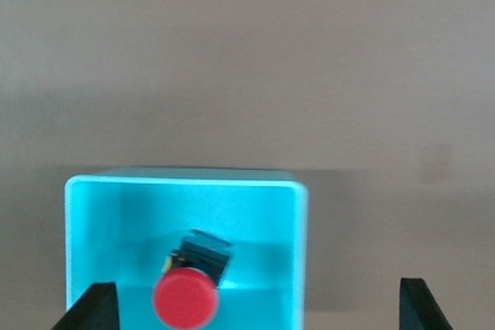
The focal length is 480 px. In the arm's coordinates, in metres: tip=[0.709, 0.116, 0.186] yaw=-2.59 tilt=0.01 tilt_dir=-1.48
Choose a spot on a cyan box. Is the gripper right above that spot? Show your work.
Cyan box: pixel (265, 209)
Spot straight below the gripper: (277, 175)
Offset right in the image ≈ -0.010 m
Offset up in the image ≈ -0.027 m
Image right, in the arm's axes = (cos(yaw), sin(yaw)) = (cos(-2.59), sin(-2.59)) = (-0.852, -0.524)
Image up, in the arm's axes = (-sin(yaw), cos(yaw)) = (0.524, -0.852)
Move = offset right × image right + offset up × image up = -0.010 × (-0.852, -0.524) + (-0.027) × (0.524, -0.852) = (-0.006, 0.028) m
New position = tip + move = (0.709, 0.116) + (-0.006, 0.028) = (0.703, 0.144) m
Length of the move = √((-0.006)² + 0.028²) = 0.029 m
Lined up (within 0.02 m)? 0.029 ≥ 0.02, so no
